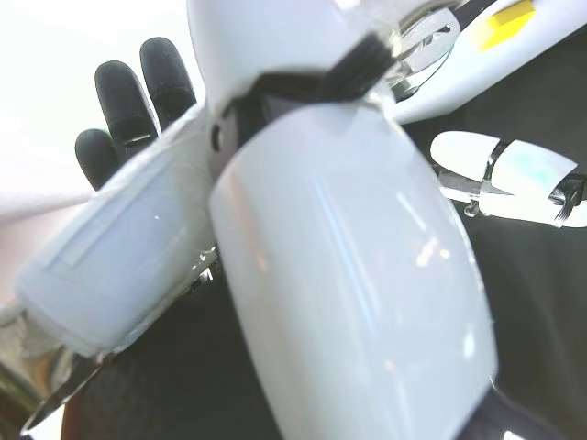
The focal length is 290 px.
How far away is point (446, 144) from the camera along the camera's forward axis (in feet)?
0.704
